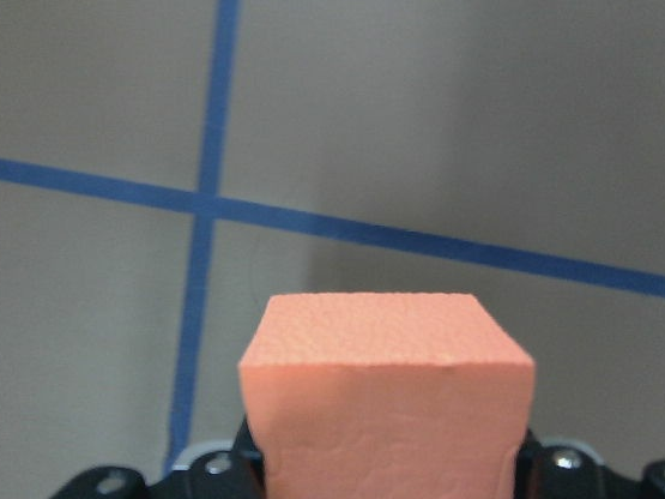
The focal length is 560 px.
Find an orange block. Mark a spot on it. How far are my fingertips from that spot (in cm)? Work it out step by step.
Where the fingertips would meet: at (377, 412), depth ≈ 15.9 cm
Orange block: at (387, 401), depth ≈ 11.0 cm
Ahead = object depth − fingertip depth = 11.0 − 15.9 = -4.9 cm
Right of the fingertips ≈ -0.2 cm
Down from the fingertips ≈ -1.4 cm
Straight-line distance = √(ahead² + right² + down²) = √((-4.9)² + (-0.2)² + (-1.4)²) = 5.1 cm
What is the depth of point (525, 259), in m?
0.25
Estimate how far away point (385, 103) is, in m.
0.24
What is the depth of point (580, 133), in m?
0.24
